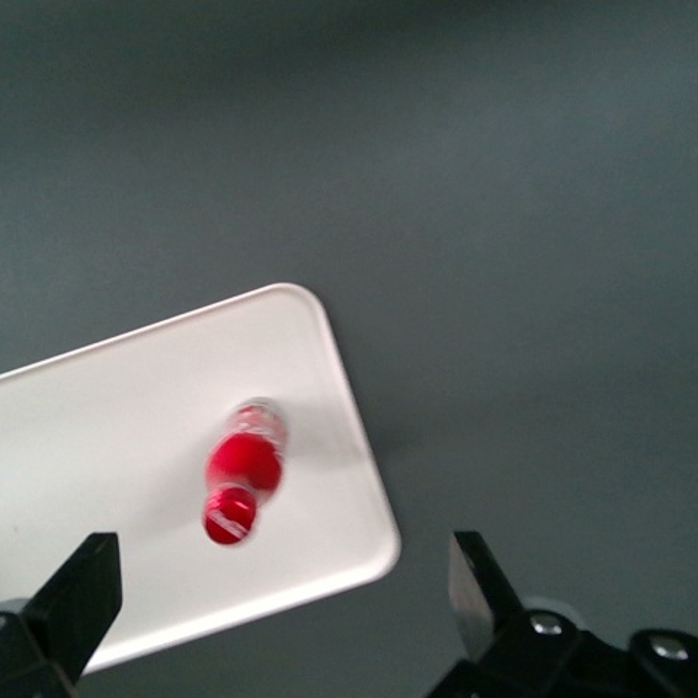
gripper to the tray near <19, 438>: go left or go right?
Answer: left
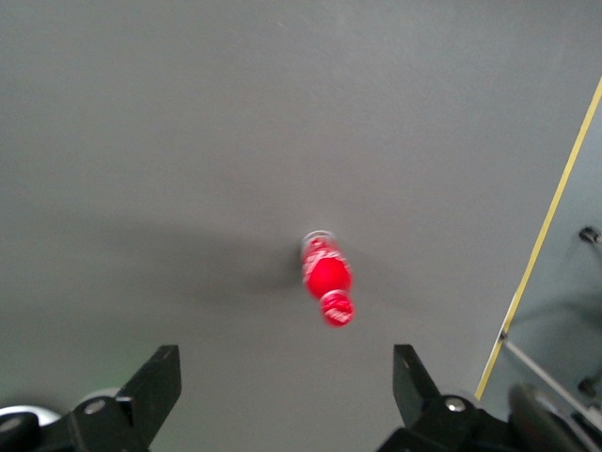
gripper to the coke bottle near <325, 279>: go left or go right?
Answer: right
